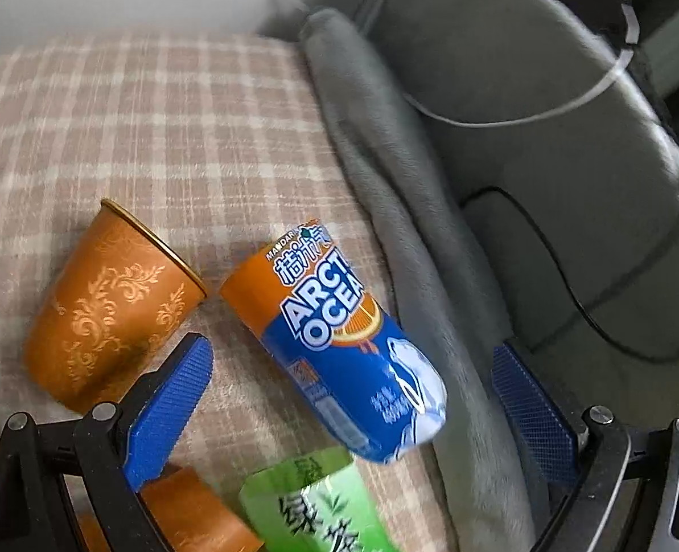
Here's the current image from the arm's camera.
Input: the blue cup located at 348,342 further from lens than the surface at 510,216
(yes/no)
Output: No.
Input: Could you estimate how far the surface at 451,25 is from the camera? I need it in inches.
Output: 8.4
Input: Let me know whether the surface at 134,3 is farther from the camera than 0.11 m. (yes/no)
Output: Yes.
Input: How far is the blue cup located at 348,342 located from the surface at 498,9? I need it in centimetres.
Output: 24.1
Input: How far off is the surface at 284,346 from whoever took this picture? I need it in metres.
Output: 0.155
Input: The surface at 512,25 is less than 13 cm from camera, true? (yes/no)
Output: No.
